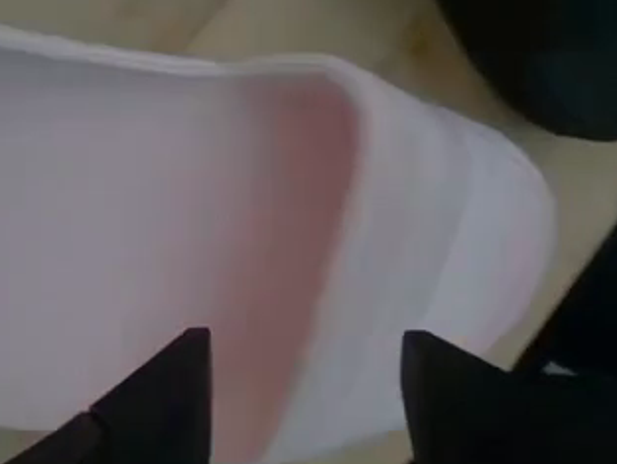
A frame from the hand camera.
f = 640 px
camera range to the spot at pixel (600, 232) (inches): 12
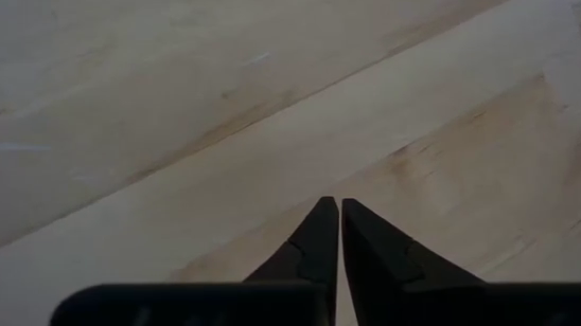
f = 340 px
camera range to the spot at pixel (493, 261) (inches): 8
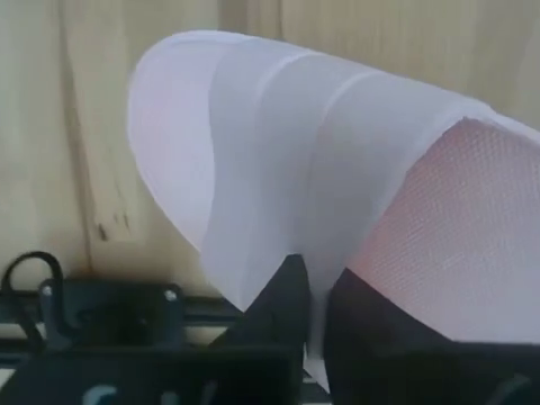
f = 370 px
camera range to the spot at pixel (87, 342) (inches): 11
